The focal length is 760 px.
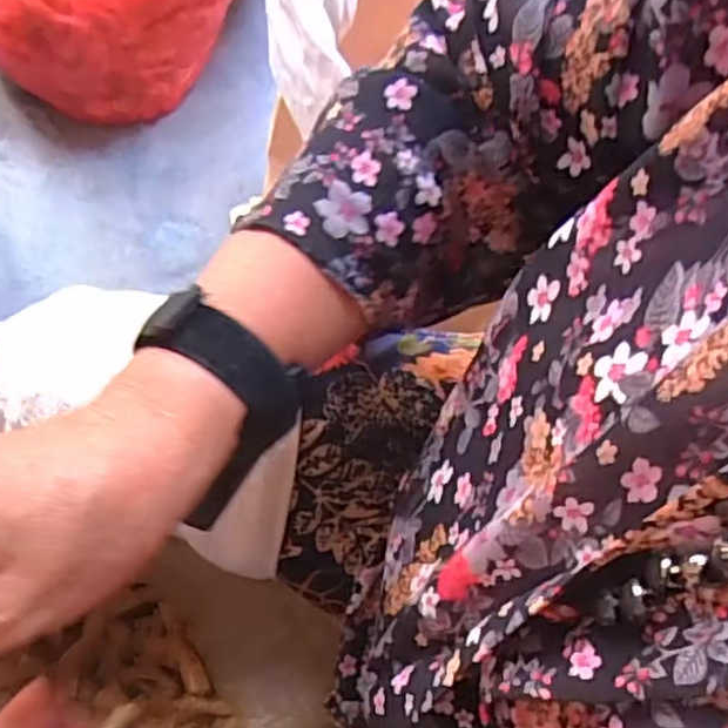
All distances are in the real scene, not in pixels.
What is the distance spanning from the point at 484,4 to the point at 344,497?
229mm

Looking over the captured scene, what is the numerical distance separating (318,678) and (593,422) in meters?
0.355

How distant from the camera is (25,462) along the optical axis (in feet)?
0.672

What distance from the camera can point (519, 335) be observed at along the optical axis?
26.8cm

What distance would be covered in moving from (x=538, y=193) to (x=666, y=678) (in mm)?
186

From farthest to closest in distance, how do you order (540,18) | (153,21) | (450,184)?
1. (153,21)
2. (450,184)
3. (540,18)

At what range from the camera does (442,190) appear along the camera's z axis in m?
0.302

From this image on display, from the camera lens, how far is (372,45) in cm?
93.0

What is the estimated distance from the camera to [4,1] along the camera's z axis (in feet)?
2.880

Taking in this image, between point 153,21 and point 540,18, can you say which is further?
point 153,21

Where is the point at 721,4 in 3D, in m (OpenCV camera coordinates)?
(0.091, -0.092, 0.229)

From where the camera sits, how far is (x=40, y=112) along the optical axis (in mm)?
997

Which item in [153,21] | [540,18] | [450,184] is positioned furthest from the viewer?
[153,21]

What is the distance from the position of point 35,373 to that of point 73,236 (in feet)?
2.042

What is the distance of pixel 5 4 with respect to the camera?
34.61 inches

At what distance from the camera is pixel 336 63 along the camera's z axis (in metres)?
0.495

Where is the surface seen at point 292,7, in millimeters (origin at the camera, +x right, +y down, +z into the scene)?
(-50, -223, 519)

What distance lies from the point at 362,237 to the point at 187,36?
81.1 cm

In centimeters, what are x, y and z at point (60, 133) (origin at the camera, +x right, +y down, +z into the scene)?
(-40.5, -29.9, 100.5)

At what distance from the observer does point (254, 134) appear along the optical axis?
1038mm

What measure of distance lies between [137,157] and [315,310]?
0.810 meters
